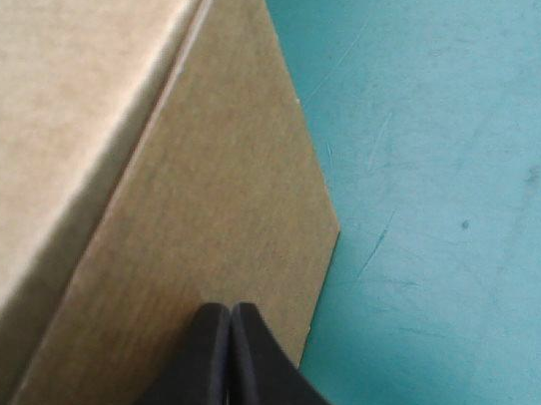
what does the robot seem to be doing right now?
handling a cardboard box

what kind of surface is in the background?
it's a teal surface with scratches and scuff marks.

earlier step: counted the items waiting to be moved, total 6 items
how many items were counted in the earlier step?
6 items

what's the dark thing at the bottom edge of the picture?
probably the gripper's fingertips

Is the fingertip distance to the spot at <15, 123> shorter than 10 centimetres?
yes

